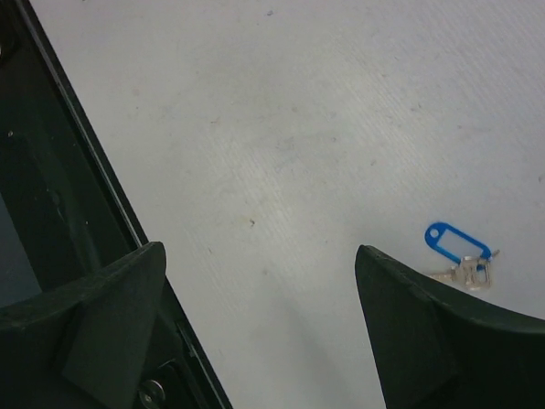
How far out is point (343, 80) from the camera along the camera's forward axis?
30.4 cm

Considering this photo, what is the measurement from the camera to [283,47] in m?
0.321

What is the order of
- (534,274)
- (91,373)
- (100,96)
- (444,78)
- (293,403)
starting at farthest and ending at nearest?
1. (100,96)
2. (293,403)
3. (444,78)
4. (534,274)
5. (91,373)

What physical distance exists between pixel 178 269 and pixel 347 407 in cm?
19.4

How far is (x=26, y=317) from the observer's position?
2.96 inches

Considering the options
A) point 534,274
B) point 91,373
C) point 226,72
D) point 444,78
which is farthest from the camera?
point 226,72

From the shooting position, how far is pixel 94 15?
39.5 cm

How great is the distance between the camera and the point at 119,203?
37.8 centimetres

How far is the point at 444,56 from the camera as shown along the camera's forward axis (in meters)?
0.279

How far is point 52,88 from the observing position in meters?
0.413

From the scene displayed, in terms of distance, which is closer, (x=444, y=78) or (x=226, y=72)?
(x=444, y=78)

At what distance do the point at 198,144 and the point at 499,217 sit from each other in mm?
260

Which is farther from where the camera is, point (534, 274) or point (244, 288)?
point (244, 288)

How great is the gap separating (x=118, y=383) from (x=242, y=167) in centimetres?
24.7

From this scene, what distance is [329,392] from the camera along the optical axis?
299 millimetres

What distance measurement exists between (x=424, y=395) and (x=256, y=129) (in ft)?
0.889

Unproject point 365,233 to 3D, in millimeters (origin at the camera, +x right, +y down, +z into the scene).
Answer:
(75, 24, 294)

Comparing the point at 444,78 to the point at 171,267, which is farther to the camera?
the point at 171,267

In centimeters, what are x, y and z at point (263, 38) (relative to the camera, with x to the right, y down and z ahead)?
(-0.8, -15.1, 32.8)

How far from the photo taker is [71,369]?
0.247 ft

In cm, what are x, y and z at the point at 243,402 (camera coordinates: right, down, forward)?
(-2.6, 18.0, 32.4)

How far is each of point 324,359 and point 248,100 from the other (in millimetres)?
237

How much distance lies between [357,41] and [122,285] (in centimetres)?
27.8
